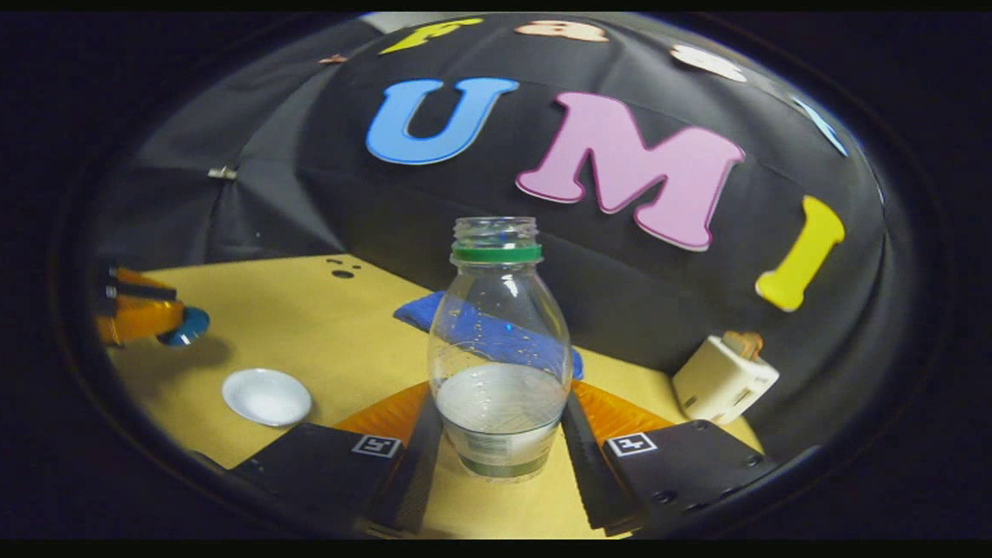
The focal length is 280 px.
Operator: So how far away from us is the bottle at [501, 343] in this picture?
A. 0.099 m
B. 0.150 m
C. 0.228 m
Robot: A
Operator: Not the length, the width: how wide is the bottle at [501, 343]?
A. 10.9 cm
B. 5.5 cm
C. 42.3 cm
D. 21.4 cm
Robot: B
